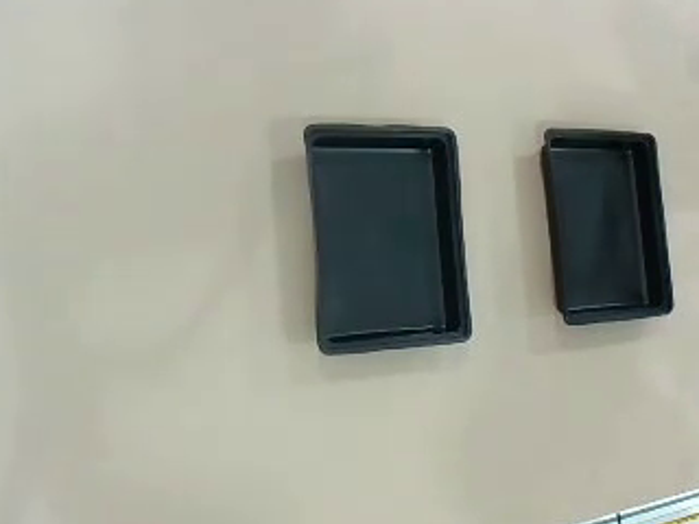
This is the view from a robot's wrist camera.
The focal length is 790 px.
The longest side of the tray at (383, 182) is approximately 19.0 cm.
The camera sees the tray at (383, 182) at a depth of 67.9 cm.
